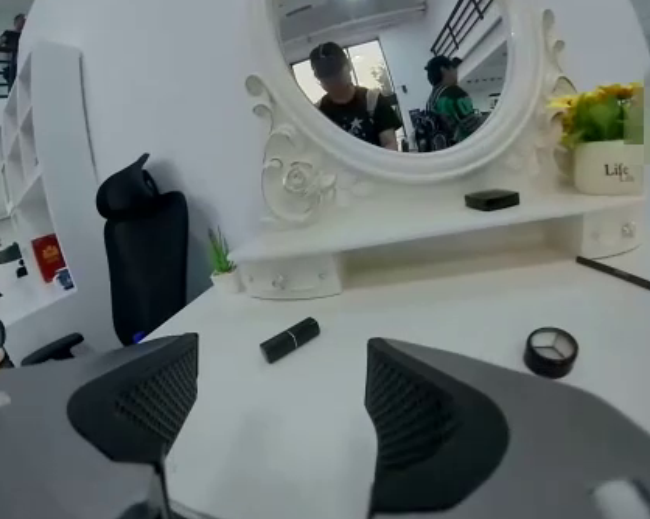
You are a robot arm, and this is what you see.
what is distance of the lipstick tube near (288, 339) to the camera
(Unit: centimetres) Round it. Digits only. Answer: 27
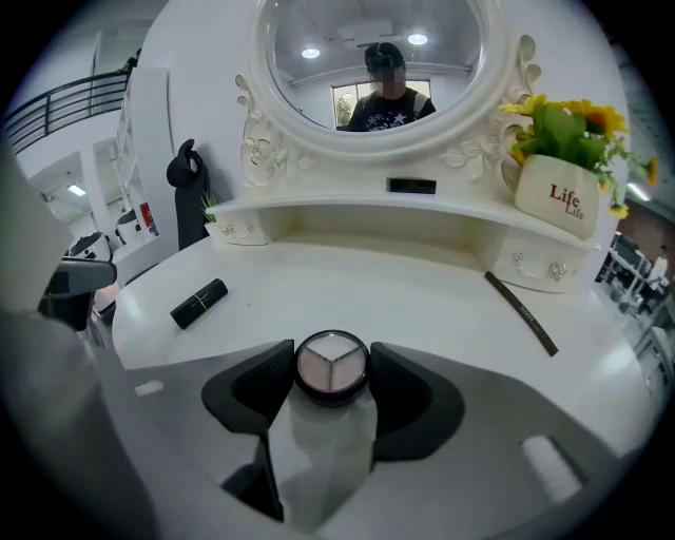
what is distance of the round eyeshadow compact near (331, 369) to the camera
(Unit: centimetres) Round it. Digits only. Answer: 9
